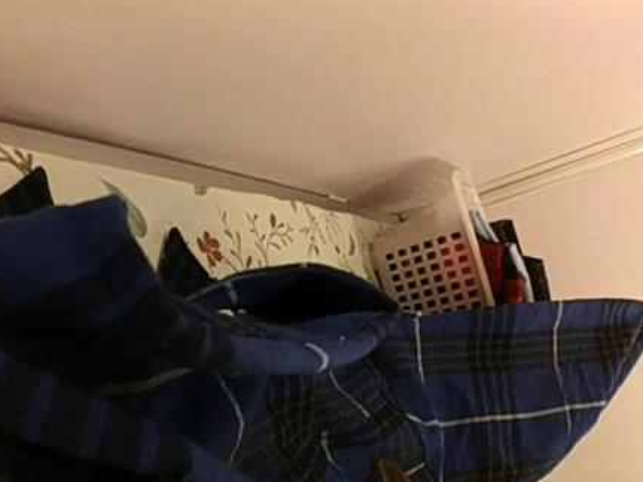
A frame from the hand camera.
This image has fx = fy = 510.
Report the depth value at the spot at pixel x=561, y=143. The camera is 22.7 inches from the spot at pixel x=561, y=143.
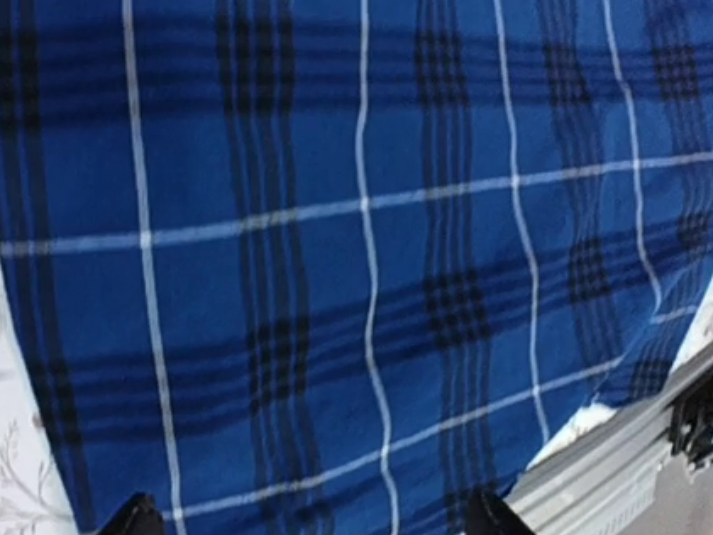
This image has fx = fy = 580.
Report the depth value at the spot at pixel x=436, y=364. The camera is 11.5 inches from the spot at pixel x=436, y=364.
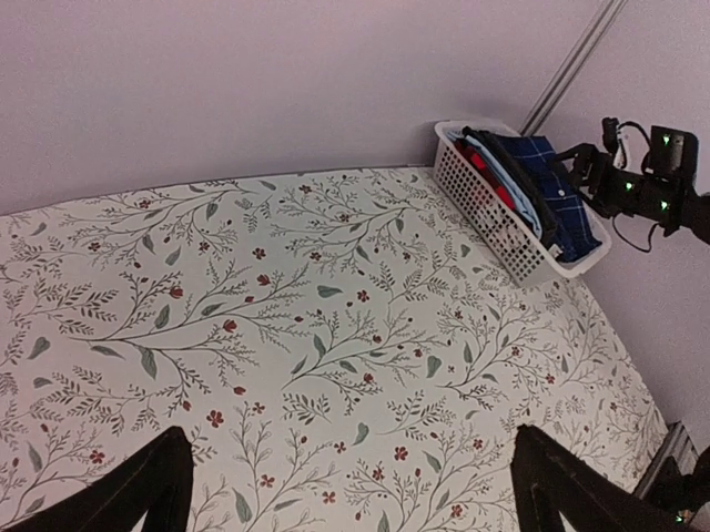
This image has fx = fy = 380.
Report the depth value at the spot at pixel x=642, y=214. The camera is 15.4 inches from the spot at pixel x=642, y=214.
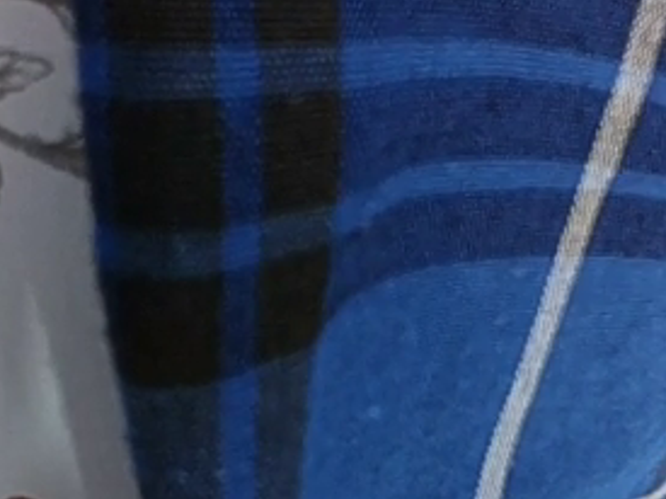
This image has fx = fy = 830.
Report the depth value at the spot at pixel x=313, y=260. The camera is 2.5 inches from the spot at pixel x=313, y=260.
